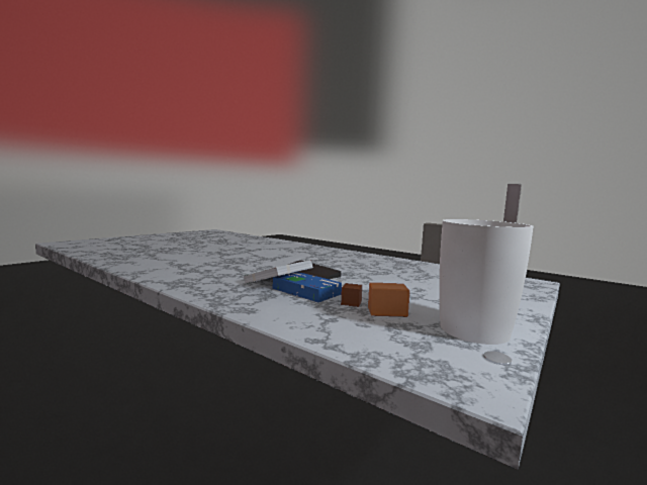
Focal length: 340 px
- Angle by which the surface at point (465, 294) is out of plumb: 4°
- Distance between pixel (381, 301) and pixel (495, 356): 14.6 centimetres
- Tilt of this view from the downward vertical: 81°
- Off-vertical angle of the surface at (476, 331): 7°
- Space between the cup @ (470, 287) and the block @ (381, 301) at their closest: 3.7 centimetres
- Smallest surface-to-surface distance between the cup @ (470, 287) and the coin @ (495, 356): 2.0 centimetres
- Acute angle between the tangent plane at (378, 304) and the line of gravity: 0°
